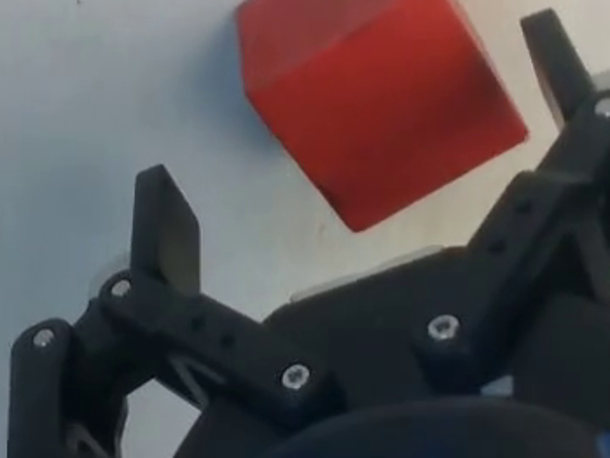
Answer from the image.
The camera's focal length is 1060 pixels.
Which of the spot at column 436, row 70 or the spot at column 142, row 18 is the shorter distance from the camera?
spot at column 436, row 70
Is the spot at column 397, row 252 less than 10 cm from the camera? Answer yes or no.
No.
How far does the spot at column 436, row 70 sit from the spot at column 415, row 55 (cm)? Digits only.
0.6
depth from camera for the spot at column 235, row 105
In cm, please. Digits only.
29.8
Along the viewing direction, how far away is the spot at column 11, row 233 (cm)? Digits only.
31.6
